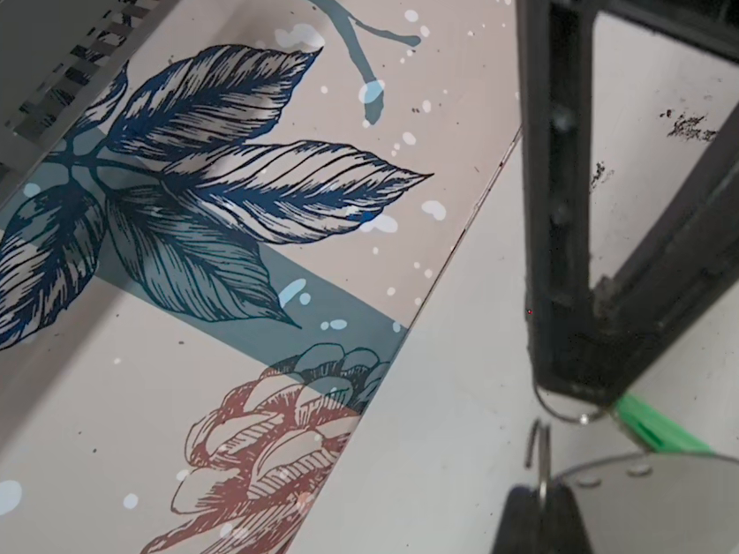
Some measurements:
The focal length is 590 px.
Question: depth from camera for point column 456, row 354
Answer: 0.537 meters

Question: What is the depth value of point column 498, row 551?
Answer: 0.083 meters

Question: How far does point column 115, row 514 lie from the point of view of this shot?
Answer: 0.582 meters

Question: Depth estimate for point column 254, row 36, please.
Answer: 0.553 meters

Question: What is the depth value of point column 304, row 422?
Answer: 0.630 meters

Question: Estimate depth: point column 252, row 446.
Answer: 0.617 meters

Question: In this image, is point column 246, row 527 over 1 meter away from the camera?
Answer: no

